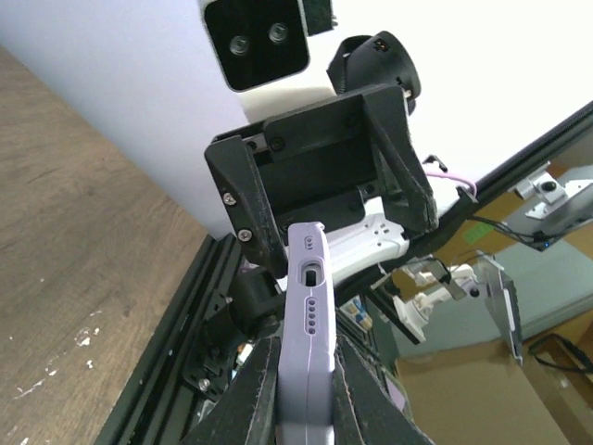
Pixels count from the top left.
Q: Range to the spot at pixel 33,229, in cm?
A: That's 44.2 cm.
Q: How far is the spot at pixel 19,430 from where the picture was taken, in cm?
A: The depth is 30.8 cm.
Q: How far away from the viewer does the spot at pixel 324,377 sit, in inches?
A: I'd say 2.7 in.
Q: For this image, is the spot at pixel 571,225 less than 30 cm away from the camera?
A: no
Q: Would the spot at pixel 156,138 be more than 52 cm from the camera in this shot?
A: yes
